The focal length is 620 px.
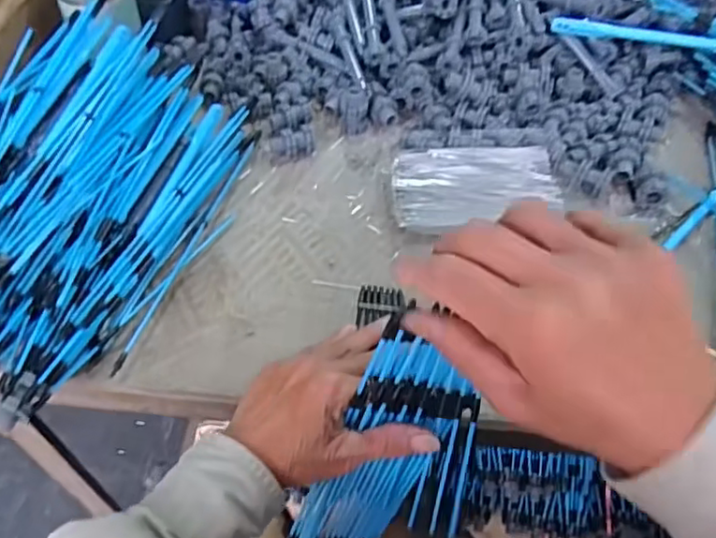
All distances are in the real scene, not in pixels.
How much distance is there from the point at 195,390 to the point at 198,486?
0.093 metres

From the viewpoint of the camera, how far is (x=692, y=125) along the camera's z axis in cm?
58.8

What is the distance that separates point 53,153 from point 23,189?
1.42 inches

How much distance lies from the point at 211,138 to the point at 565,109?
30.3 centimetres

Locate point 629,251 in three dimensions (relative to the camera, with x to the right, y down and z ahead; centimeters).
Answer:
(10.1, -0.6, 24.6)

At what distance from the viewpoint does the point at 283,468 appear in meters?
0.343

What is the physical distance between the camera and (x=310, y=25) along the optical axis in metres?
0.611

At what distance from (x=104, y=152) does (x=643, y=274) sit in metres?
0.369

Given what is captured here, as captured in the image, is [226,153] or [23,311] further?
[226,153]

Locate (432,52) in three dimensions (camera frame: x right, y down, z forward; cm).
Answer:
(6.5, -19.2, 59.1)

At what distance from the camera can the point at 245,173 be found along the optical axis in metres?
0.534

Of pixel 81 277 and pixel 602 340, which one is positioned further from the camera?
pixel 81 277

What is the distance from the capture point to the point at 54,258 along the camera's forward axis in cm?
41.0

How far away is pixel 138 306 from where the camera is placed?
0.437 m

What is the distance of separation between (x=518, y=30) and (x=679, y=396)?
17.12 inches

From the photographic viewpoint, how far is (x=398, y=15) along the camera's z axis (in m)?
0.592

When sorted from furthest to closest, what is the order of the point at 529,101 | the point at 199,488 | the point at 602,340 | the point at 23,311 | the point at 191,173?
the point at 529,101, the point at 191,173, the point at 23,311, the point at 199,488, the point at 602,340

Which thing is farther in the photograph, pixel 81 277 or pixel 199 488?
pixel 81 277

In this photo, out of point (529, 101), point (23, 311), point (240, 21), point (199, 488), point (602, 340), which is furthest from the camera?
point (240, 21)

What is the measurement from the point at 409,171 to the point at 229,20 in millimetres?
266

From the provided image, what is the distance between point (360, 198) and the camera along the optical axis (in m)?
0.525

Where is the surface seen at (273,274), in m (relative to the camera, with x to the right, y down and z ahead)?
(-0.065, 0.005, 0.467)

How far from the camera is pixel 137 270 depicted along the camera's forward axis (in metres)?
0.446
